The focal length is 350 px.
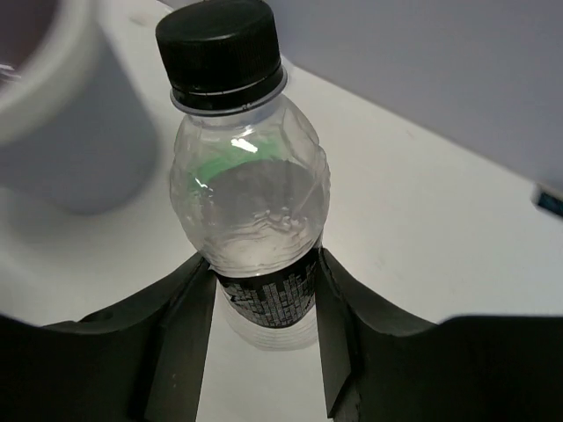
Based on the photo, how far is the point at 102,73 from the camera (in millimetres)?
354

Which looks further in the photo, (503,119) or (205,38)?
(503,119)

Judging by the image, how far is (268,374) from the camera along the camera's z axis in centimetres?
44.7

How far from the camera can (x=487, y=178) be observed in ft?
1.709

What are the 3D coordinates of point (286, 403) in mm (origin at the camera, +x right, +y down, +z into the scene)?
(6, 240, 437)

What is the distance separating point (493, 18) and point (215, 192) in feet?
1.305

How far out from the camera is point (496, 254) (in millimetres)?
490

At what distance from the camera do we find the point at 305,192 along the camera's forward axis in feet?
0.380

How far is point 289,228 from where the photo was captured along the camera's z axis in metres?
0.116

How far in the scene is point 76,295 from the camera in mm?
470

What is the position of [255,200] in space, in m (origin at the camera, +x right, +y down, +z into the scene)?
(-0.008, -0.005, 0.110)

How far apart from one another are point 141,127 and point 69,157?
0.498 feet

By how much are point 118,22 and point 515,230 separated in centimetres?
72.8

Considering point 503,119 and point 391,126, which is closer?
point 503,119

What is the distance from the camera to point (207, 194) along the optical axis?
0.110 meters

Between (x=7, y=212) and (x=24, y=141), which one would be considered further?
(x=7, y=212)

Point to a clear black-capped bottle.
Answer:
(251, 202)

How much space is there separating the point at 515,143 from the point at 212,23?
1.751 ft
